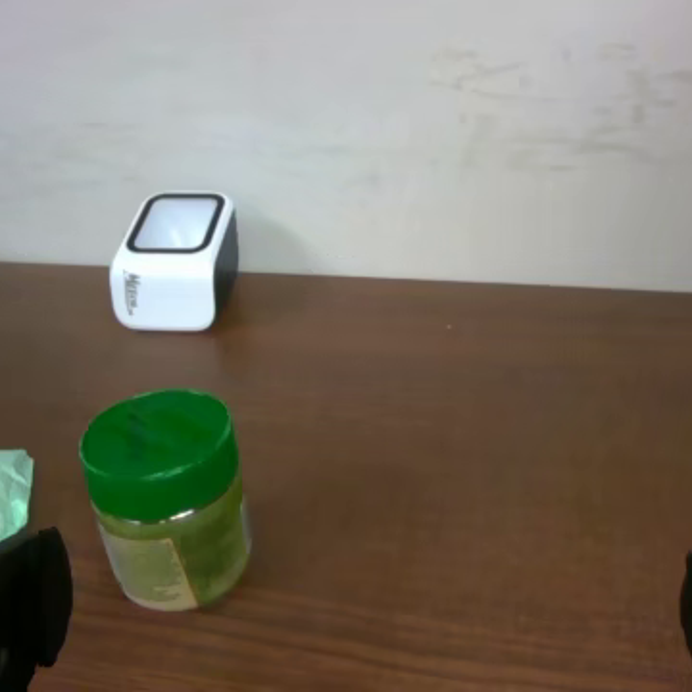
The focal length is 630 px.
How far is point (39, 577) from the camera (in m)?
0.09
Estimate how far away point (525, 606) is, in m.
0.29
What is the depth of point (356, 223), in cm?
62.0
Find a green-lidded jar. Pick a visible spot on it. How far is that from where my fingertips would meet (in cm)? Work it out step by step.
Where the fingertips would meet: at (358, 572), depth ≈ 9.5 cm
Green-lidded jar: at (158, 448), depth ≈ 26.1 cm
Ahead = object depth − fingertip depth = 26.1 − 9.5 = 16.6 cm
Right of the fingertips ≈ -8.4 cm
Down from the fingertips ≈ 0.9 cm
Straight-line distance = √(ahead² + right² + down²) = √(16.6² + (-8.4)² + 0.9²) = 18.6 cm
